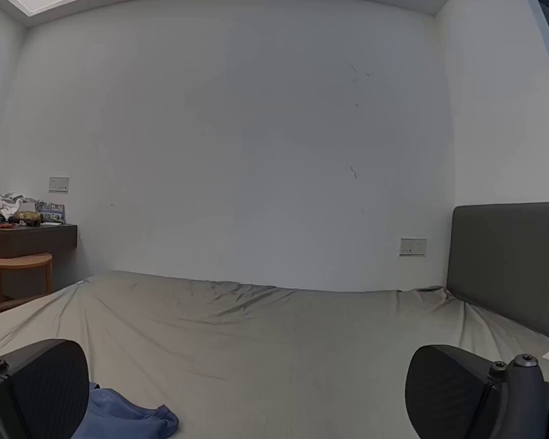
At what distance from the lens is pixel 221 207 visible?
147.5cm

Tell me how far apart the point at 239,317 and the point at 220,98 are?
3.761 feet

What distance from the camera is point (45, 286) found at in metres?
1.090

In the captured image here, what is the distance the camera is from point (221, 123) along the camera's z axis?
146.2 centimetres

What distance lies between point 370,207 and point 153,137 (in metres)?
1.277

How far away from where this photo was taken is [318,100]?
147.7cm

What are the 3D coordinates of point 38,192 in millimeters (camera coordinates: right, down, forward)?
(-1561, -164, 1428)

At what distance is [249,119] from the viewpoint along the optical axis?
1.467 meters

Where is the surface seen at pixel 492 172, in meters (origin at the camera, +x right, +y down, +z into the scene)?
(1.139, -0.222, 1.178)

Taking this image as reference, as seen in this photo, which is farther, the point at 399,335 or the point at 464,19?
the point at 464,19

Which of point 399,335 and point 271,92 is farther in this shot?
point 271,92

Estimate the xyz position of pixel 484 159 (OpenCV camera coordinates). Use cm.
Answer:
(114.3, -30.2, 124.2)

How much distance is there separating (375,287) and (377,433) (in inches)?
44.89

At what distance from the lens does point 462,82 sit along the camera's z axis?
135.3 cm

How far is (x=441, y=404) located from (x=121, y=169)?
1.705m

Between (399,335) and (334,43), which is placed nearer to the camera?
(399,335)

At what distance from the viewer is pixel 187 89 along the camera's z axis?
1.449 meters

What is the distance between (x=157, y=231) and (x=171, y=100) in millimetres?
755

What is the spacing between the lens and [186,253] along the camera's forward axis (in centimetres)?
147.6

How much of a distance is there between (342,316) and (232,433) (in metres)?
0.772

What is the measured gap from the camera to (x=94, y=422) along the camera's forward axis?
335mm
